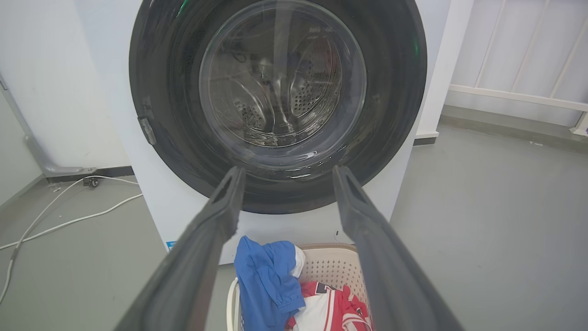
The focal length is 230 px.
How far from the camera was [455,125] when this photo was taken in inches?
60.74

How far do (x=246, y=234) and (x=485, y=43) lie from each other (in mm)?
1909

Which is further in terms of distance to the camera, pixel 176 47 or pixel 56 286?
pixel 56 286

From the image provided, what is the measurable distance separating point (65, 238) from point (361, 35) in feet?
3.55

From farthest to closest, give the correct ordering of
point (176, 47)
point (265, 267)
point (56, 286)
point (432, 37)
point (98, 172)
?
point (98, 172) > point (56, 286) > point (265, 267) > point (432, 37) > point (176, 47)

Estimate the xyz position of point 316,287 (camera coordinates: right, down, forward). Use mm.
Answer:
(56, 293, 512)

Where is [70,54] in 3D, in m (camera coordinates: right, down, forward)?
(-0.818, -0.384, 0.795)

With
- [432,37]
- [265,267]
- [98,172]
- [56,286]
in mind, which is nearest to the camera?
[432,37]

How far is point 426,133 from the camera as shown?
1.29 metres

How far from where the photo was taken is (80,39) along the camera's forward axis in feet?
2.55

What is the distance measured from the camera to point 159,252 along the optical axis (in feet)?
2.29

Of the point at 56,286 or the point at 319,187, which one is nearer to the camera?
the point at 319,187

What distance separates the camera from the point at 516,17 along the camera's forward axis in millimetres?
1277

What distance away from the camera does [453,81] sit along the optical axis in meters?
1.66

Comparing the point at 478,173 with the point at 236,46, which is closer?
the point at 236,46

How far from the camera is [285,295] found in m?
0.46

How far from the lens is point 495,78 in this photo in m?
1.48

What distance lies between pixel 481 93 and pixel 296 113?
1.76 meters

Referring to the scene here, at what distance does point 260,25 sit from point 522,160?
58.67 inches

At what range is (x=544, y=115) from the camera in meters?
1.34

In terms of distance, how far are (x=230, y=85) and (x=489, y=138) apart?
1635mm

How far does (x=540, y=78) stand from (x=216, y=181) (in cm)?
194.2

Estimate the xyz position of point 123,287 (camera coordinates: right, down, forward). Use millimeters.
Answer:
(-462, 352, 603)
